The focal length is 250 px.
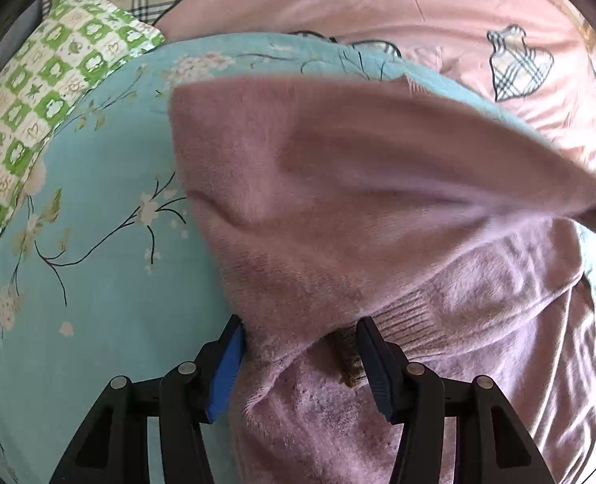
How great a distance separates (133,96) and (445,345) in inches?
14.31

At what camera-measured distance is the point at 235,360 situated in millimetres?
93

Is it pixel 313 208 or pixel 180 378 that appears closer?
pixel 180 378

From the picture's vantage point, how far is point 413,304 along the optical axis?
132 mm

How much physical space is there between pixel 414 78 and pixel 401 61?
0.141ft

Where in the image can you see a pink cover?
(346,23)

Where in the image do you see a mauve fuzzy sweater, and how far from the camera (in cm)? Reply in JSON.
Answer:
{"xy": [346, 212], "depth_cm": 14.3}

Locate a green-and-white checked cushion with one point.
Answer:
(45, 87)

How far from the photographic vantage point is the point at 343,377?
117mm

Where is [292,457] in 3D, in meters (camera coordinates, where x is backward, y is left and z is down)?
(-0.090, 0.003, 0.108)

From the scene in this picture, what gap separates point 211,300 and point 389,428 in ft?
0.445

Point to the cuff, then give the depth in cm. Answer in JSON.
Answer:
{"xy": [411, 320], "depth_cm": 12.8}

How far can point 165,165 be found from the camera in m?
0.179

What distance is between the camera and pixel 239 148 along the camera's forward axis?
144 mm

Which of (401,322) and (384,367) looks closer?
(384,367)

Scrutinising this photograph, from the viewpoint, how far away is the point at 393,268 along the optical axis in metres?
0.123

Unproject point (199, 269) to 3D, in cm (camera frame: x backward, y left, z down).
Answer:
(-15.5, 6.5, 1.8)

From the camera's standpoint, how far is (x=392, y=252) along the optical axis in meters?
0.128

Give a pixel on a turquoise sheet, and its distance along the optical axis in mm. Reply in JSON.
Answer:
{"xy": [105, 291], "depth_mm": 139}

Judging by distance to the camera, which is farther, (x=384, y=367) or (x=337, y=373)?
(x=337, y=373)

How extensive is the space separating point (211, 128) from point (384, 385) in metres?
0.164

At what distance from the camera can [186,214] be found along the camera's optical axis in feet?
0.551
